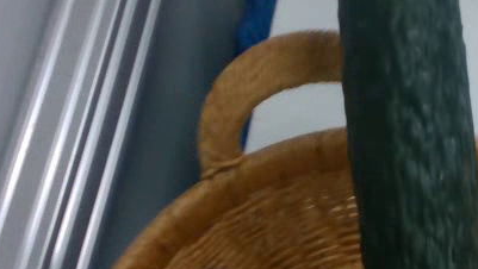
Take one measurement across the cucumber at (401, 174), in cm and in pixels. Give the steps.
Real span ≈ 2.8 cm
Edges: (353, 179), (477, 168)
Span in the image = √((477 − 353)² + (179 − 168)²) = 124 px
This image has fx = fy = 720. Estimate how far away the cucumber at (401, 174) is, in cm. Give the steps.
Depth = focal length × real span ÷ span in the image = 720 × 2.8 ÷ 124 = 16.3 cm
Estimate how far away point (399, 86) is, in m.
0.154
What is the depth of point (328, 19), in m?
0.459
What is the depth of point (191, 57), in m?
0.785
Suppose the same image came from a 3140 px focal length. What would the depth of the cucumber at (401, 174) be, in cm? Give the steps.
Depth = focal length × real span ÷ span in the image = 3140 × 2.8 ÷ 124 = 70.9 cm
